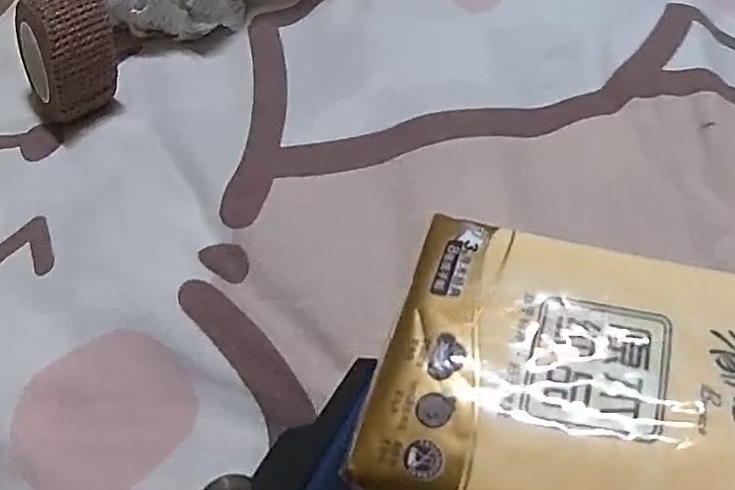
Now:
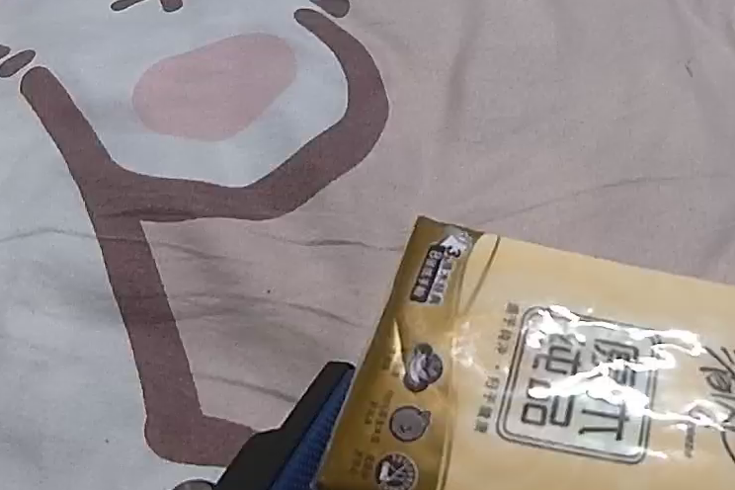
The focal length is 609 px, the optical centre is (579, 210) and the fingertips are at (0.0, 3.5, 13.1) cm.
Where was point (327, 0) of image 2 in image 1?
[220, 251]
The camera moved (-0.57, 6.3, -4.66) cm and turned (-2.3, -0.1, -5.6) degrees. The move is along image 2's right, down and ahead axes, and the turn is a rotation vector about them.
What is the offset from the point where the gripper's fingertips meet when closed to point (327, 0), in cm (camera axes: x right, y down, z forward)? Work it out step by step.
Same point in image 1: (220, 251)
Lens distortion: too large to triangulate
Depth by eye ≈ 17.2 cm
Right of the camera ≈ -8.0 cm
Down from the camera ≈ -6.6 cm
From the fingertips = (right, down, depth) - fingertips = (-8.0, -6.6, 17.2) - (0.0, 3.5, 13.1) = (-8.0, -10.1, 4.1) cm
Between the fingers? no
